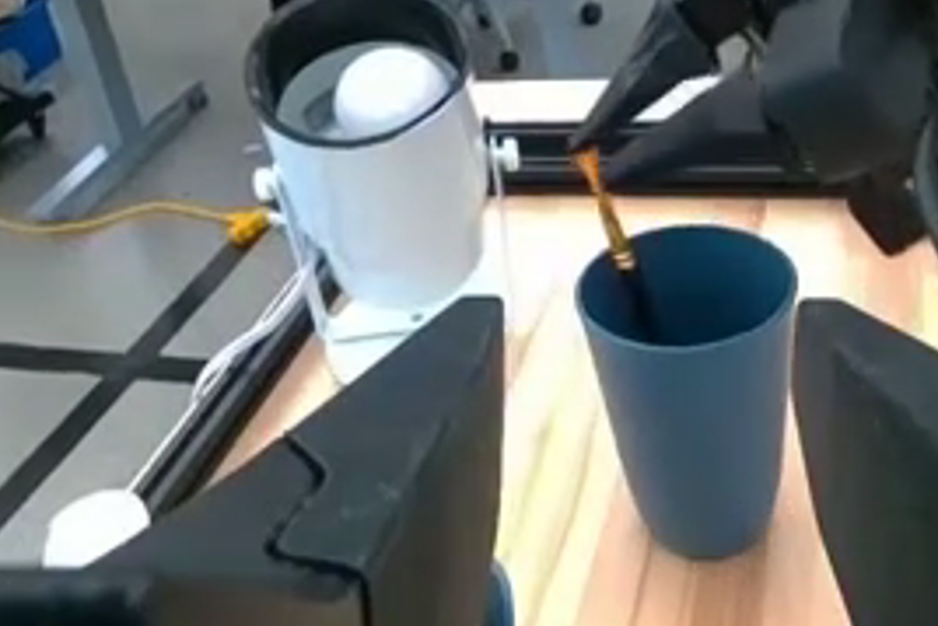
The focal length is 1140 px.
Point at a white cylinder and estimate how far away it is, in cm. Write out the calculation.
Location: (369, 187)
Edge pixels: (278, 179), (481, 124)
Size in the image = sqrt((481 - 278)**2 + (179 - 124)**2) = 210 px
Physical size ~ 9.9 cm
Depth = focal length * physical size / size in the image = 1140 * 9.9 / 210 = 53.7 cm
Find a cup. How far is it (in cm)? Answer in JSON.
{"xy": [687, 379], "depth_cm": 41.5}
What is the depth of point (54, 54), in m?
3.329
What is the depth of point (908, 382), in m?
0.084
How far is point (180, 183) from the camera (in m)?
2.759
